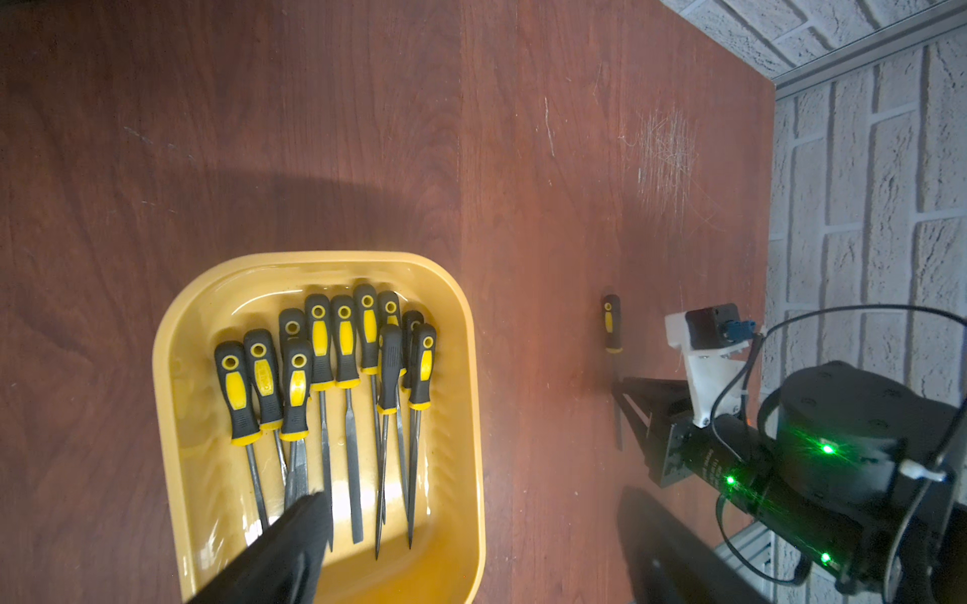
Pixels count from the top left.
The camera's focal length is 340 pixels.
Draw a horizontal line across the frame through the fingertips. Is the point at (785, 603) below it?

yes

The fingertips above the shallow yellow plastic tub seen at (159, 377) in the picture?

no

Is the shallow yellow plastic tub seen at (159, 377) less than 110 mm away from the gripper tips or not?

no

